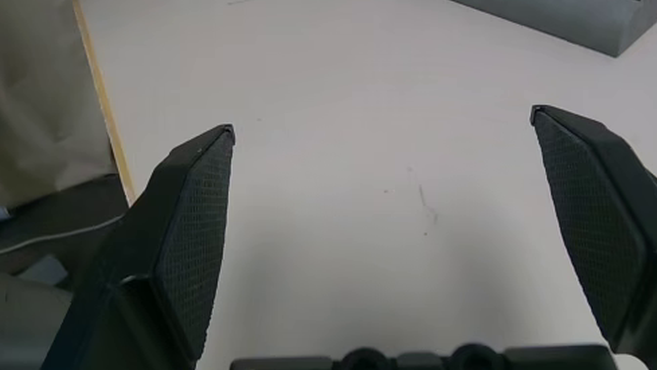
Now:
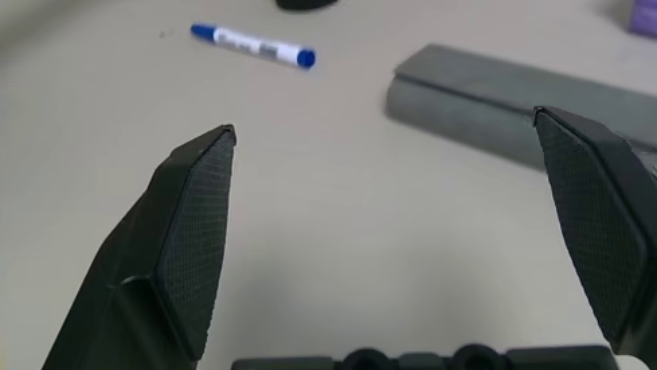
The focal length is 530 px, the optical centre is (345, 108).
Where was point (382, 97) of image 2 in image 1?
out of view
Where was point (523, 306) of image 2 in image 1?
[481, 97]
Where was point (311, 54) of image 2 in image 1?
out of view
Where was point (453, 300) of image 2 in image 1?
[430, 90]
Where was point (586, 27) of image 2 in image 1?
out of view
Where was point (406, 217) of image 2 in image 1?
[408, 43]
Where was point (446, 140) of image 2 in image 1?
[453, 2]
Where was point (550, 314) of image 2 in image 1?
[499, 103]
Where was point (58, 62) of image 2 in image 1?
out of view
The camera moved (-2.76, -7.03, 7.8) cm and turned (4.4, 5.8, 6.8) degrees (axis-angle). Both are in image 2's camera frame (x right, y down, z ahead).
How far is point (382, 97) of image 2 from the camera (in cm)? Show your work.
In image 1: out of view, so can't triangulate
Depth by eye ≈ 34.6 cm
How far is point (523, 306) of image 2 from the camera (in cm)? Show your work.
In image 1: (481, 97)
Lens distortion: small
Without the rotation = (481, 97) rotated by (-4.4, -5.8, -6.8) degrees = (425, 125)
Parallax in y = 125 − 306 = -181 px
Pixels from centre = 125 − 108 = 17 px
Depth = (focal length × move down − pixels from centre × move ahead) / parallax = (530 × (-7.03) − 17 × 7.8) / (-181) = (-3725.9 − 132.6) / (-181) = -3858.5 / (-181) = 21.3 cm
